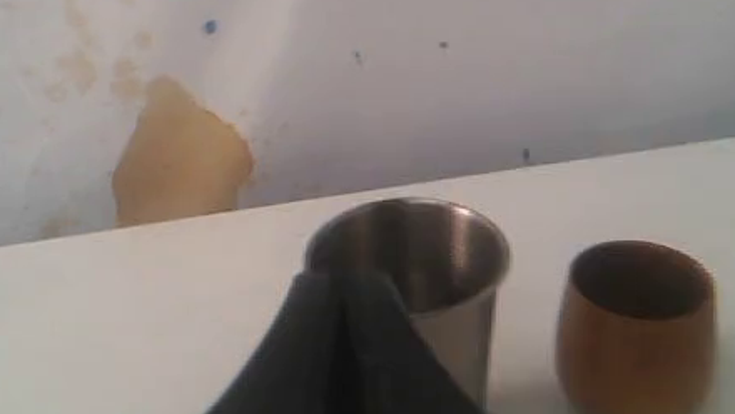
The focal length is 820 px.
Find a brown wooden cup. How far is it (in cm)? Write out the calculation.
Position in the image: (633, 338)
Opposite edges: (557, 341), (715, 341)
Size in pixels = 715 − 557 = 158 px
Physical size ≈ 7.3 cm
Distance from the camera = focal length × physical size / size in pixels = 820 × 7.3 / 158 = 37.9 cm
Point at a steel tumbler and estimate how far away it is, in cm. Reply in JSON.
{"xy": [438, 276], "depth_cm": 41.6}
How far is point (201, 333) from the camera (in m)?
0.540
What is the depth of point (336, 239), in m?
0.411
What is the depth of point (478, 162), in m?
0.736
